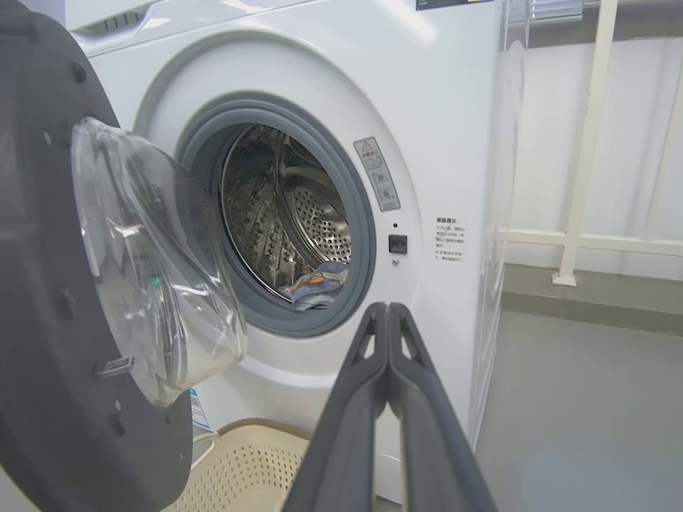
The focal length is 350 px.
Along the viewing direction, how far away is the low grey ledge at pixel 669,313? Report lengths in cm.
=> Roughly 86cm.
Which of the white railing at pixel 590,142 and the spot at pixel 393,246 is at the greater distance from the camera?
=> The white railing at pixel 590,142.
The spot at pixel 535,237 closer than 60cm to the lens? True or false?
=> False.
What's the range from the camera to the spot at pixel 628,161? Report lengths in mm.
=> Roughly 916mm.
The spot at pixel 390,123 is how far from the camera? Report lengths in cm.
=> Roughly 34cm.
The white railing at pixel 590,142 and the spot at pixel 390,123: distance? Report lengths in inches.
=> Roughly 33in.
